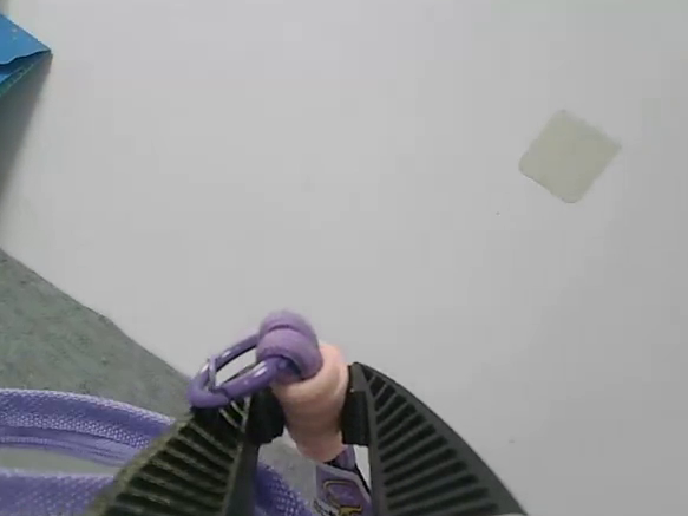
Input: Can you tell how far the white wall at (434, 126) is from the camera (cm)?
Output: About 45.3 centimetres.
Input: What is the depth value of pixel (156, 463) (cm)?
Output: 8.3 centimetres or so.
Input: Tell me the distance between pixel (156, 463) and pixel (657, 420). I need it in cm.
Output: approx 46.1 centimetres
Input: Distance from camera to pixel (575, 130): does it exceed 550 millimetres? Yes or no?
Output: No.
